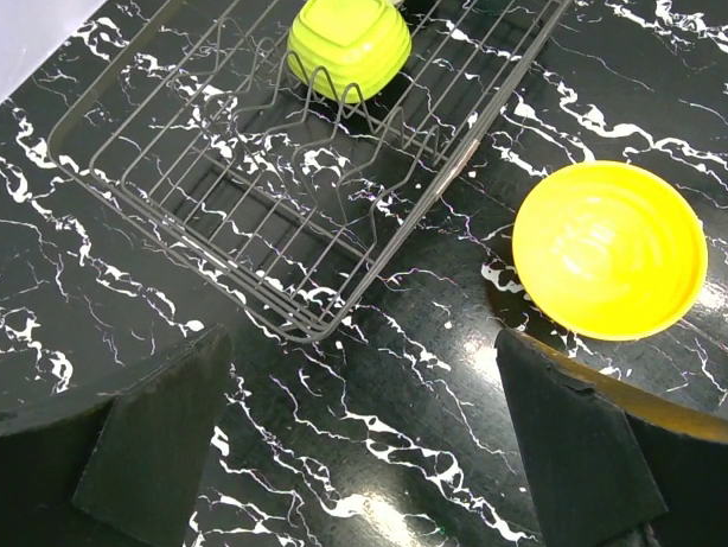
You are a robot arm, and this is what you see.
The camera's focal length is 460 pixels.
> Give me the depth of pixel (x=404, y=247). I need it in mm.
396 mm.
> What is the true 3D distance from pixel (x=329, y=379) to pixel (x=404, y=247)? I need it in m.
0.127 m.
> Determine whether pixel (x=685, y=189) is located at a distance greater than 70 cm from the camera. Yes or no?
No.
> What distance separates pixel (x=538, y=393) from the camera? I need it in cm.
11.5 cm.
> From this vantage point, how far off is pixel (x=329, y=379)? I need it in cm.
37.3 cm.
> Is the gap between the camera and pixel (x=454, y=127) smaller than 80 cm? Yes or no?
Yes.
